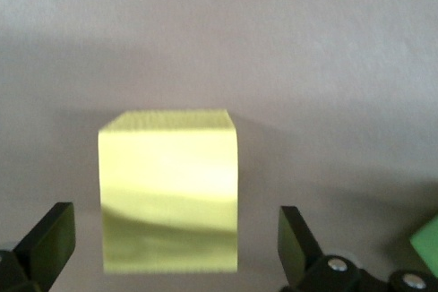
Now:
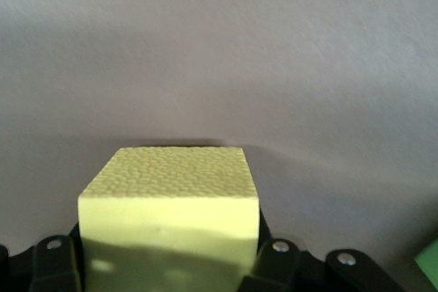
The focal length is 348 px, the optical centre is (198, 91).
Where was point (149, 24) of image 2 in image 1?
[170, 23]
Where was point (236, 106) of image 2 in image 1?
[247, 96]
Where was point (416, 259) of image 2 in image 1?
[411, 239]
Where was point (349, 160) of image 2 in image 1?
[349, 147]
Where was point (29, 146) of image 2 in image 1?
[61, 131]
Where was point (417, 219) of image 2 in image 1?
[412, 202]
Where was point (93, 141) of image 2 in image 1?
hidden
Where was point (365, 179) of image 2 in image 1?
[364, 165]
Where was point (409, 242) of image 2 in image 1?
[405, 224]
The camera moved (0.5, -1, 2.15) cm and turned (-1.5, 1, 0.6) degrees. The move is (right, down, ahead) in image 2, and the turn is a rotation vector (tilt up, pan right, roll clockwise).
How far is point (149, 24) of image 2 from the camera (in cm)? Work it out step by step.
Same point in image 1: (170, 23)
Lens distortion: small
Without the rotation = (170, 23) rotated by (1.5, -1, -0.6) degrees = (163, 14)
Shift in x = 163 - 149 = 14 px
Pixels from centre = 163 - 198 = -35 px
Depth = (focal length × move right - pixels from centre × move ahead) / shift = (348 × 0.5 - (-35) × 2.15) / 14 = (174 - (-75.25)) / 14 = 249.25 / 14 = 17.8 cm
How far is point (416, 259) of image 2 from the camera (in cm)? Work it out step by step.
Same point in image 1: (411, 239)
Lens distortion: small
Without the rotation = (411, 239) rotated by (1.5, -1, -0.6) degrees = (402, 225)
Shift in y = 225 - 259 = -34 px
Pixels from centre = 225 - 91 = 134 px
Depth = (focal length × move down - pixels from centre × move ahead) / shift = (348 × (-1) - 134 × 2.15) / (-34) = (-348 - 288.1) / (-34) = -636.1 / (-34) = 18.7 cm
